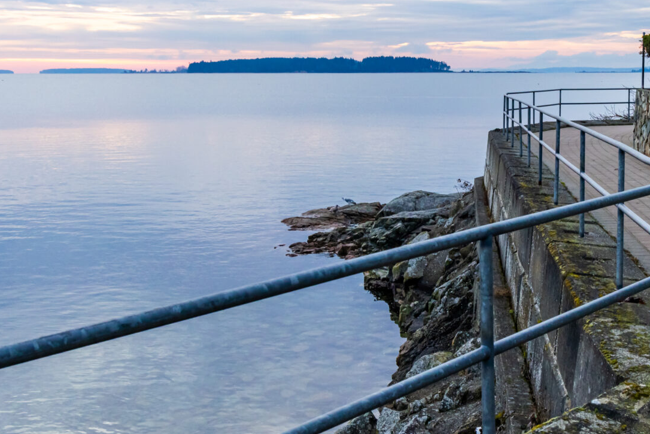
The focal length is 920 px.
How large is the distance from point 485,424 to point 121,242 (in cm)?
3056

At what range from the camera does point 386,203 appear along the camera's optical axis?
33.4 meters

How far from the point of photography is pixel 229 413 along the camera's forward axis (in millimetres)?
14700

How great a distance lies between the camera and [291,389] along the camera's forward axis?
51.0 feet

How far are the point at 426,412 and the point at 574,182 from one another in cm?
440

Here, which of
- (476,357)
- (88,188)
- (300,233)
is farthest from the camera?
(88,188)

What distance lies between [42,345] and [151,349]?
691 inches

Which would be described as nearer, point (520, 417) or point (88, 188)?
point (520, 417)

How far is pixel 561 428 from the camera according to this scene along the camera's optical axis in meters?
4.08

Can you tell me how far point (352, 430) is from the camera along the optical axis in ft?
37.5

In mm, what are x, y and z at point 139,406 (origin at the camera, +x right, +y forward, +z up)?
(-2952, 15761, -3073)

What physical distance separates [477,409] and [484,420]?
606cm

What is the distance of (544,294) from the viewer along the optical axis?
27.3ft

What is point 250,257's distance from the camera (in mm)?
29269

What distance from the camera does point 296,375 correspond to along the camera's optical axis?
16377 mm

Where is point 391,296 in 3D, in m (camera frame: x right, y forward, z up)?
(1.55, 20.98, -1.78)

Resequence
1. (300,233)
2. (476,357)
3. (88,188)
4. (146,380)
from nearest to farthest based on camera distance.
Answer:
(476,357), (146,380), (300,233), (88,188)

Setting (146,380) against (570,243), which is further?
(146,380)

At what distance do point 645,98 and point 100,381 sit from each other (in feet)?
44.9

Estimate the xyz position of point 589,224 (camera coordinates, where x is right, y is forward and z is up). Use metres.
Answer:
(2.71, 9.20, -0.08)

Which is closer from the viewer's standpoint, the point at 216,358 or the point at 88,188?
the point at 216,358

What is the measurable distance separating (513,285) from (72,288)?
17780 mm

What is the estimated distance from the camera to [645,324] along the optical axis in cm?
559
